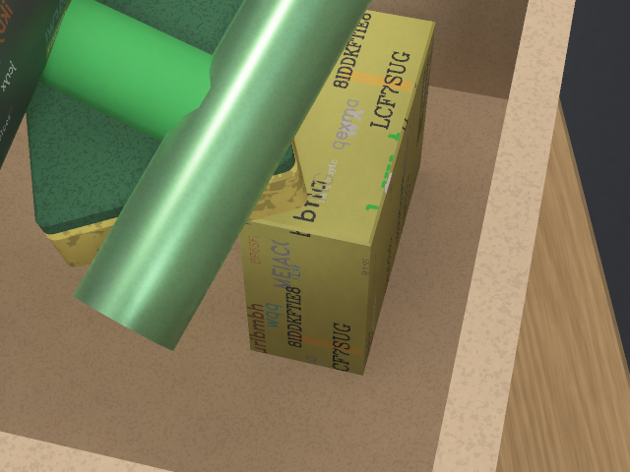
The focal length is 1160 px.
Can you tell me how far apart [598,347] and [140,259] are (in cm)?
17.2

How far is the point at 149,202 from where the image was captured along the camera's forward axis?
26.4cm

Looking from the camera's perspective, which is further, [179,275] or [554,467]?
[554,467]

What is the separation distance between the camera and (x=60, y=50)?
281 mm

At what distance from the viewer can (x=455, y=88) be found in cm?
43.2

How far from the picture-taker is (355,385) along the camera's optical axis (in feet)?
1.173

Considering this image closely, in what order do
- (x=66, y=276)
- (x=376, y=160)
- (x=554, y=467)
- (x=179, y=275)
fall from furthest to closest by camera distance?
(x=66, y=276) → (x=554, y=467) → (x=376, y=160) → (x=179, y=275)

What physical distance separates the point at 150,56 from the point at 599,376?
0.179 meters

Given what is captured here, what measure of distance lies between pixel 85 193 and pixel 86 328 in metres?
0.090

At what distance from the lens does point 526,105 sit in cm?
20.1

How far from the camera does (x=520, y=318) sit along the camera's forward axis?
0.573 ft

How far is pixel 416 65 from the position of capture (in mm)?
343

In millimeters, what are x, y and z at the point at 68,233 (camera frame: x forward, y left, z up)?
(295, 63, 1)

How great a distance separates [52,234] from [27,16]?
6.2 centimetres

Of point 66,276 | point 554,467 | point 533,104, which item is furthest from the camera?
point 66,276

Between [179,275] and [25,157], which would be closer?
[179,275]

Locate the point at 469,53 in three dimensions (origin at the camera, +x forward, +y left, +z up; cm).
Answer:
(41.6, -5.6, 6.6)

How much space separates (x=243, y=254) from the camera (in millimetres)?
323

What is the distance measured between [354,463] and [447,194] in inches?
4.24

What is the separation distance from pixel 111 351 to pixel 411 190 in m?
0.115

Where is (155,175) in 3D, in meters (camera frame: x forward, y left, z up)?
(0.267, 0.037, 0.014)

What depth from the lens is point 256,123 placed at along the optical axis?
0.872 ft
